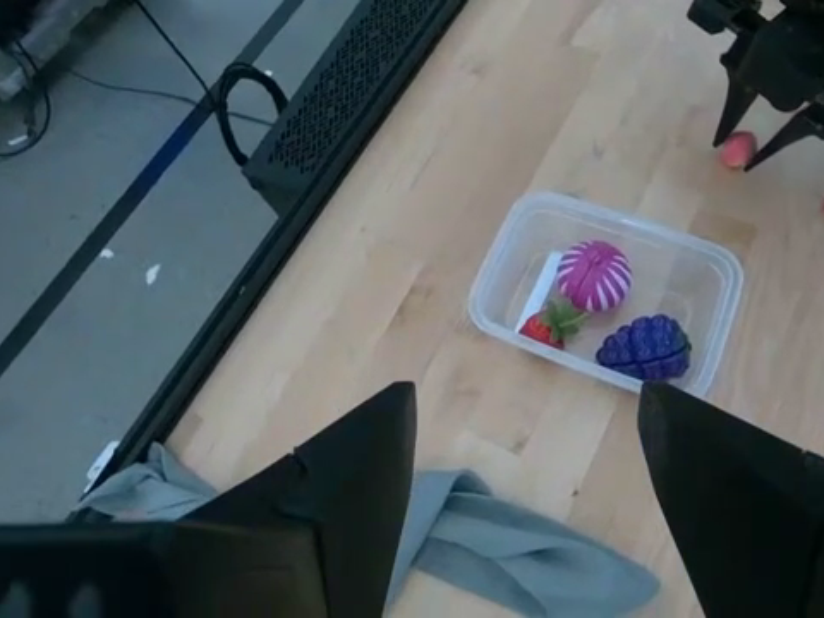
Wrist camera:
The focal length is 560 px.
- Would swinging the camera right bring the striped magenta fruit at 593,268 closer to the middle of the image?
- Yes
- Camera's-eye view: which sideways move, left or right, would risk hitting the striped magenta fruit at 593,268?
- Right
